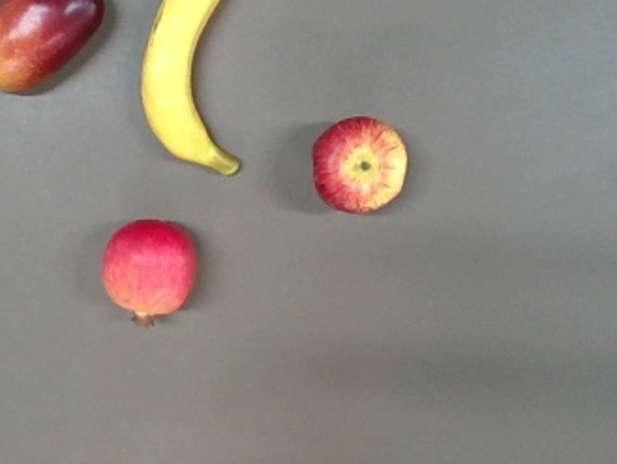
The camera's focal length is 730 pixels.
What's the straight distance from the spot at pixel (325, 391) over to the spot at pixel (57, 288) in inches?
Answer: 10 inches
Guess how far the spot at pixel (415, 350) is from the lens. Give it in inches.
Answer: 26 inches
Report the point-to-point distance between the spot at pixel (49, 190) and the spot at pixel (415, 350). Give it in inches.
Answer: 14 inches
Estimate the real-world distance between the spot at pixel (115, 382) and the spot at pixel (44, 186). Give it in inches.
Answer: 7 inches
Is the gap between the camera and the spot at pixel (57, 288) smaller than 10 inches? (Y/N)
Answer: N
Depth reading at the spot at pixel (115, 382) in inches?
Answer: 25 inches
